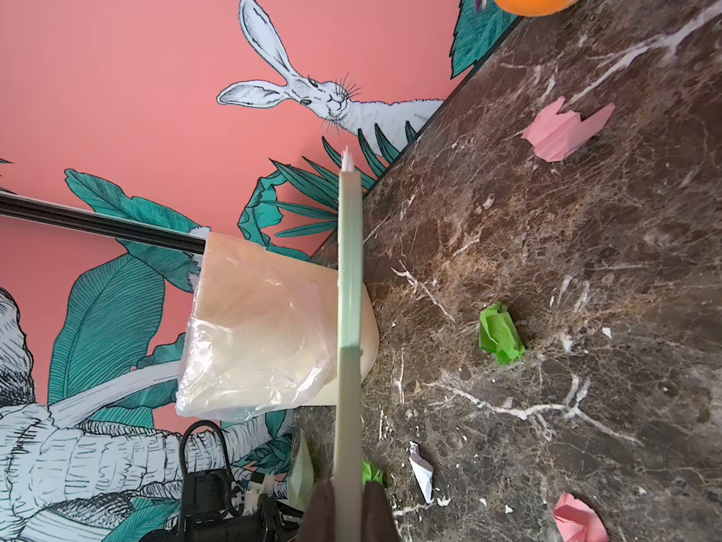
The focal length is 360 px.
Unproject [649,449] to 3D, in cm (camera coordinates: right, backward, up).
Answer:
(18.1, -22.7, -10.6)

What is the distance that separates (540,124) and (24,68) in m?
0.69

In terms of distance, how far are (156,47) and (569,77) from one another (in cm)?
49.9

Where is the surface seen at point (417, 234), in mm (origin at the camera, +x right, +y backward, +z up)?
(77, -511, 46)

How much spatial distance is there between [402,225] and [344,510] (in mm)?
489

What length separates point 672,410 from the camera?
222 mm

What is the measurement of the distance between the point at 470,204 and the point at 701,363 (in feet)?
0.82

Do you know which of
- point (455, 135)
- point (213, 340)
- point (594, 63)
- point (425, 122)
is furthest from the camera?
point (425, 122)

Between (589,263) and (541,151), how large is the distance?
0.11 m

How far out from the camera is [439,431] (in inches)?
15.55

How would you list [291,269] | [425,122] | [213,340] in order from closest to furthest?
1. [213,340]
2. [291,269]
3. [425,122]

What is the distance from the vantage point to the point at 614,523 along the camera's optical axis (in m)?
0.23

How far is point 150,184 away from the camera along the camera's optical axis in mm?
743

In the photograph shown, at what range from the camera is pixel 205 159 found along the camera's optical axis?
67.7cm

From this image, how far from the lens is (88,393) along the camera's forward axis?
2.363ft

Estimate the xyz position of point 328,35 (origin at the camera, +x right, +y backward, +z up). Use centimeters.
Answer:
(-4.4, -47.5, 27.8)

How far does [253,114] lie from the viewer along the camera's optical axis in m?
0.58

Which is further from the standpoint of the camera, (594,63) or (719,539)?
(594,63)

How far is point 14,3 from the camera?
1.443 feet

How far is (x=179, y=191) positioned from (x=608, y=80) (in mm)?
744

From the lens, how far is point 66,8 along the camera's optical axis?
0.45m

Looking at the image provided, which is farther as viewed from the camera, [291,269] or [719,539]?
[291,269]
